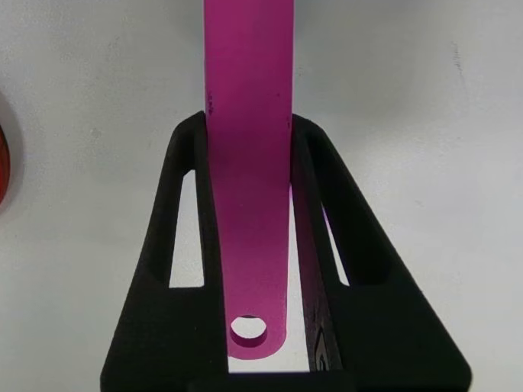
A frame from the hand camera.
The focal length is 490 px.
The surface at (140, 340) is 83mm above the table.
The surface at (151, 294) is 74mm above the table.
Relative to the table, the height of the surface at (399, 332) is 82mm.
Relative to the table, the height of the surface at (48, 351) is 0mm.
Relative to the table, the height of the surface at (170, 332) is 81mm.
